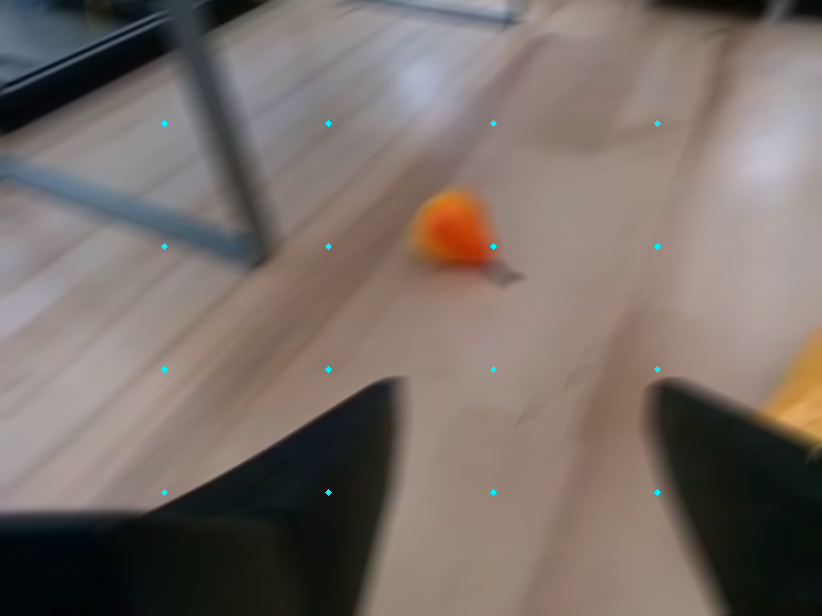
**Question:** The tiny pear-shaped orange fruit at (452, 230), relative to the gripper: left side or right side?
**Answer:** left

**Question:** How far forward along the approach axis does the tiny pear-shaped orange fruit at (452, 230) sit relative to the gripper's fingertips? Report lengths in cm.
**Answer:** around 14.0 cm

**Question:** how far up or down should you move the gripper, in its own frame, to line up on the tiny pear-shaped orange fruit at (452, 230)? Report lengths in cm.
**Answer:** 0.8 cm up

